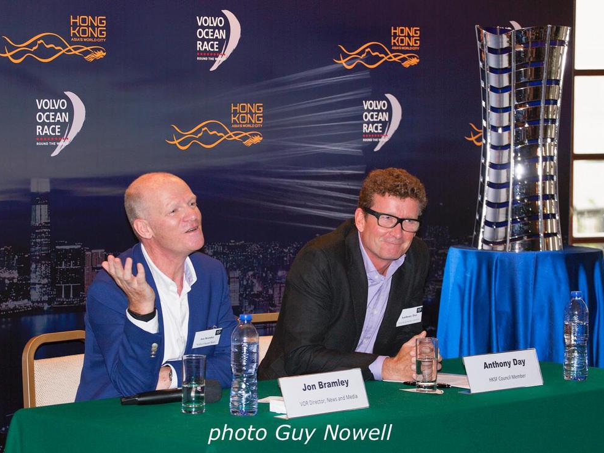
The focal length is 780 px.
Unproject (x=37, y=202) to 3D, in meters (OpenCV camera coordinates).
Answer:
(-1.37, -0.12, 4.03)

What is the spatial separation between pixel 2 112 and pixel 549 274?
9.13ft

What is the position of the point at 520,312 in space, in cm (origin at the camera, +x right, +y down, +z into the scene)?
(96, 38, 341)

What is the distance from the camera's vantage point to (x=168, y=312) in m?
2.62

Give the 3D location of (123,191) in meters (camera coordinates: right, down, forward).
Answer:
(-0.97, -0.19, 4.22)

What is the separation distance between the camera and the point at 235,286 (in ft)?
14.8

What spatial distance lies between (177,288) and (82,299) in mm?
1698

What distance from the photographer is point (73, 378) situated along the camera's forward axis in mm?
2825

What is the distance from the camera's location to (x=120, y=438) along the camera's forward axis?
179 cm

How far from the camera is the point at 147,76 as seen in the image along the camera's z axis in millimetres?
4254

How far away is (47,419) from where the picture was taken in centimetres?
191

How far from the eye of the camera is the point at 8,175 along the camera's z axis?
3.98 metres

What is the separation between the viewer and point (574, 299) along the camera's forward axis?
283cm

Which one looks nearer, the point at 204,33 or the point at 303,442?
the point at 303,442

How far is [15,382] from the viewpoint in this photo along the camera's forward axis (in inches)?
160

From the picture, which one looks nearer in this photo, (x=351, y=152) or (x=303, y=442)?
(x=303, y=442)

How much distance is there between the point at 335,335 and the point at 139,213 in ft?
2.68

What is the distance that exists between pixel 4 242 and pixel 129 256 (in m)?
1.64

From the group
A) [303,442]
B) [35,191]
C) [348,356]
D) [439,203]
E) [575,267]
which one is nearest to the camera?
[303,442]

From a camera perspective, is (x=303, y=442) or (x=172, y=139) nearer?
(x=303, y=442)

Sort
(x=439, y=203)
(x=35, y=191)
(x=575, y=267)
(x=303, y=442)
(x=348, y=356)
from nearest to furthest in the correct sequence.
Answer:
(x=303, y=442)
(x=348, y=356)
(x=575, y=267)
(x=35, y=191)
(x=439, y=203)

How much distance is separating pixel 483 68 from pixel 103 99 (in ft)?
6.54

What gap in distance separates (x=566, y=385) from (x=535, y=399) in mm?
244
